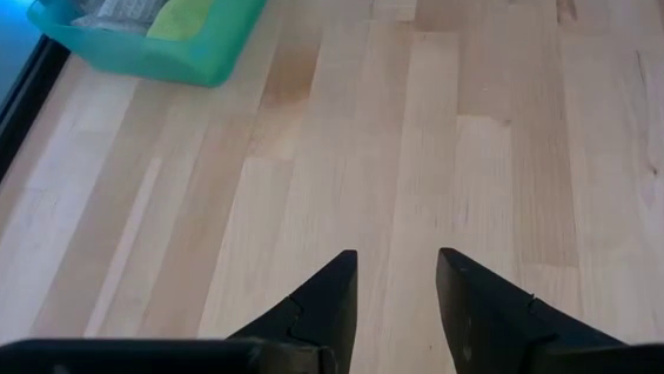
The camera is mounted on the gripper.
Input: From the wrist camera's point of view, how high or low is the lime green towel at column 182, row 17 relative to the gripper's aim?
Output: 4.0 inches up
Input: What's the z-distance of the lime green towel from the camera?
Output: about 14.7 inches
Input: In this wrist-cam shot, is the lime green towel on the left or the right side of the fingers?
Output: left
